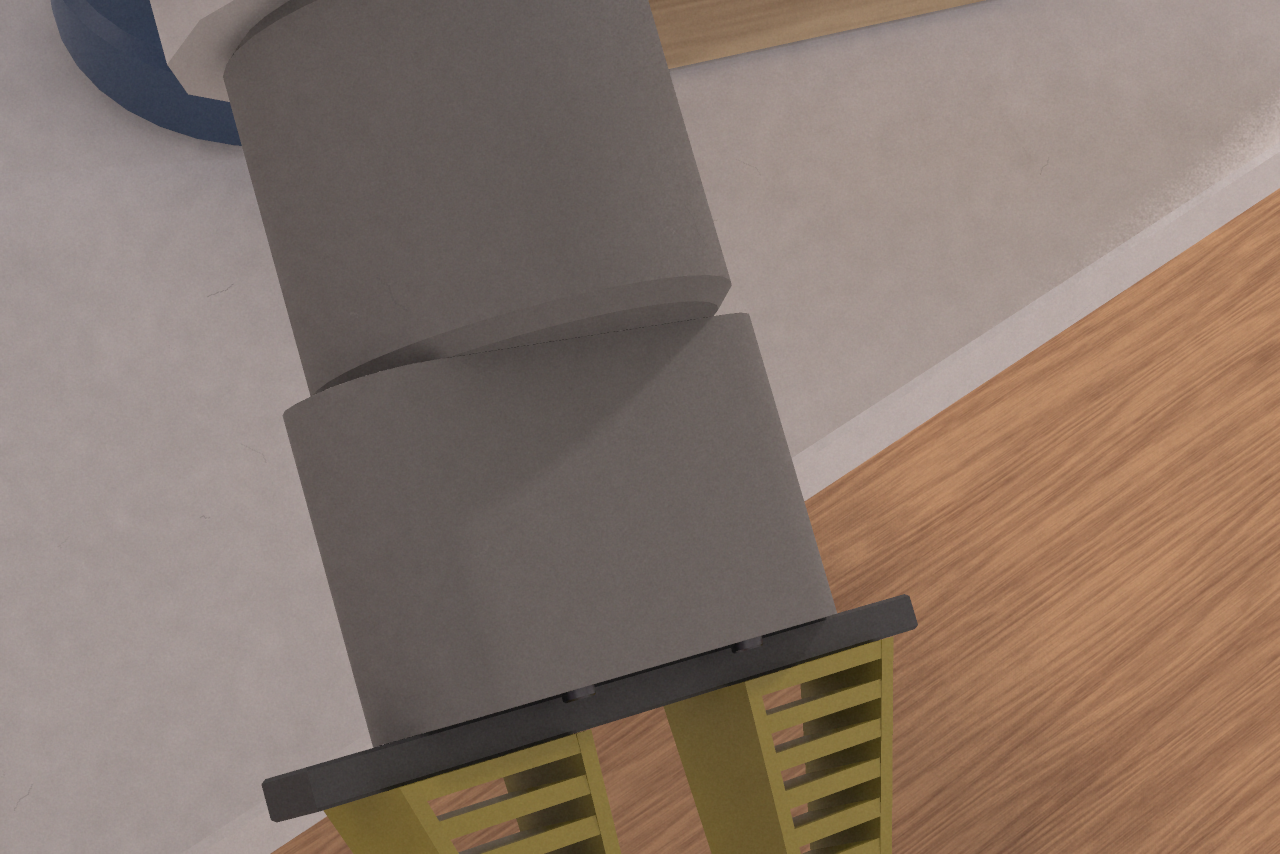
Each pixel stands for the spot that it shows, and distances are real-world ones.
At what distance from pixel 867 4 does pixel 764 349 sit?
132mm

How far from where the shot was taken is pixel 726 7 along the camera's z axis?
72.4cm

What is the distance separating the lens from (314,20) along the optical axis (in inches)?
13.08

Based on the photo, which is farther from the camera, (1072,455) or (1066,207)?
(1072,455)

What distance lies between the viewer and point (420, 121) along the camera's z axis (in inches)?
12.88

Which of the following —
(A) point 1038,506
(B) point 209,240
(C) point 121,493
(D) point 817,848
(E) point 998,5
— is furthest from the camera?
(A) point 1038,506

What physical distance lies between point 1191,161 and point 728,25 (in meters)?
0.151

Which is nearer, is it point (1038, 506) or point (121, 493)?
point (121, 493)

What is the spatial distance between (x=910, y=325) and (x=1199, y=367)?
94.3cm

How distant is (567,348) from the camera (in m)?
0.343

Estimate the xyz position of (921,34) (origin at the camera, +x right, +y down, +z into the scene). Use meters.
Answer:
(0.091, -0.127, 0.759)

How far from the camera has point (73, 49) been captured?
0.716m

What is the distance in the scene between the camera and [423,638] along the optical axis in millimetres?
320

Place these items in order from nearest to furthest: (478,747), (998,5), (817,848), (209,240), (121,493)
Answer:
(478,747)
(817,848)
(121,493)
(209,240)
(998,5)

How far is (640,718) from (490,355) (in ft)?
3.594

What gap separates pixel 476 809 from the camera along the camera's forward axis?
319mm

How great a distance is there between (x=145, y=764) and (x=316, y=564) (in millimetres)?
72

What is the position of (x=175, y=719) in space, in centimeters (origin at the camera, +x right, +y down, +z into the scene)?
(-12.0, 7.5, 60.6)

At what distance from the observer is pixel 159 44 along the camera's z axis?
68.7cm

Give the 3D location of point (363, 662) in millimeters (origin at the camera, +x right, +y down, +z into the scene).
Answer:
(-39, 33, 328)

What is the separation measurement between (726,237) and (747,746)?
367 mm

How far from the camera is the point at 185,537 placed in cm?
63.6
